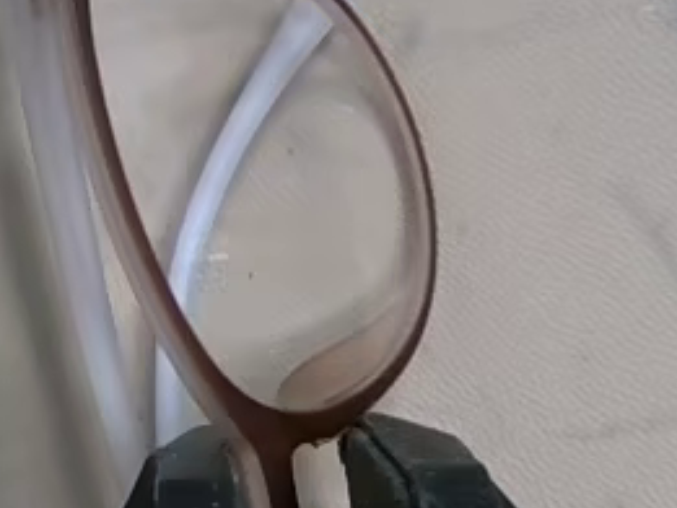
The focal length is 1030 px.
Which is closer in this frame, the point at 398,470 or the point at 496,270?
the point at 398,470

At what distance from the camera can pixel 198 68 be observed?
5.14 inches

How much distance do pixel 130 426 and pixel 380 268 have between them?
0.037 m

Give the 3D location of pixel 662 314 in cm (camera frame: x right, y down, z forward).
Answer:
(3.9, 0.8, 13.0)

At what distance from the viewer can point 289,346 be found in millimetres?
129

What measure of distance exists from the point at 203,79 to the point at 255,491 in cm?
5.4

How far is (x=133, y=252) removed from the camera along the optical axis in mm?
110

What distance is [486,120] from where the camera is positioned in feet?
0.430

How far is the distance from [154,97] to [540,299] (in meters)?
0.054

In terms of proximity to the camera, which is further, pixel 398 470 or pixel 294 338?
pixel 294 338

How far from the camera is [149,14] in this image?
131mm

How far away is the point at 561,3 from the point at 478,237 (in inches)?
1.18

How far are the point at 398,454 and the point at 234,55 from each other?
6.3 cm

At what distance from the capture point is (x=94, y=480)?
124mm

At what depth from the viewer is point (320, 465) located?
4.64 inches

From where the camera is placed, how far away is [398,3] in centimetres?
13.2

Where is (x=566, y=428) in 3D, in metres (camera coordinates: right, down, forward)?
(0.027, 0.022, 0.129)

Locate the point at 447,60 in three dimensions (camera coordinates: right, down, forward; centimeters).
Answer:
(1.3, -2.4, 13.1)

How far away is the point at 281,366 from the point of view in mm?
128

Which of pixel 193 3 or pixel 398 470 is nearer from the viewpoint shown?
pixel 398 470
